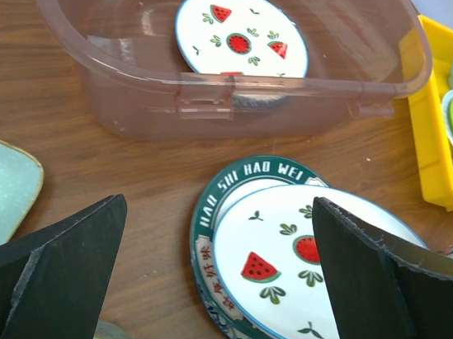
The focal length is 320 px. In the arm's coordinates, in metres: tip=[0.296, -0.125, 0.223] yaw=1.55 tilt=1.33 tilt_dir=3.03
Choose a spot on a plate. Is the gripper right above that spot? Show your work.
Plate: at (267, 259)
Where the gripper would land: (158, 264)
Offset right in the picture ≈ 0.092 m
Offset up in the picture ≈ 0.000 m
Picture right, in the arm's axes = (cos(yaw), sin(yaw)) = (cos(1.55), sin(1.55)) = (0.021, 1.000)
Picture up, in the arm's axes = (-sin(yaw), cos(yaw)) = (-1.000, 0.021)
Move = offset right × picture right + offset up × picture up = 0.092 × (0.021, 1.000) + 0.000 × (-1.000, 0.021) = (0.002, 0.092) m
Goal = tip + move = (0.296, -0.125) + (0.002, 0.092) = (0.298, -0.033) m
Length of the move = √(0.002² + 0.092²) = 0.092 m
Lined up (within 0.02 m)? 0.092 ≥ 0.02, so no
